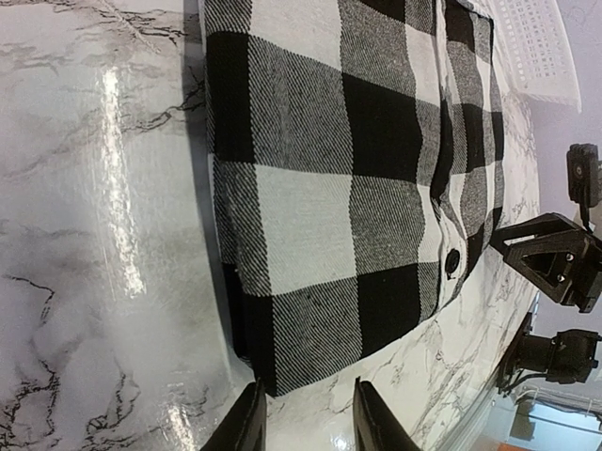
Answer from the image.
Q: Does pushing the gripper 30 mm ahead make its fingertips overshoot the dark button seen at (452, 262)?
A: Nope
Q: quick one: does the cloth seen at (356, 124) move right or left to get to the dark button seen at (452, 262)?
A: right
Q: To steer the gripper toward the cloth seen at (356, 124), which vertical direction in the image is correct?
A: up
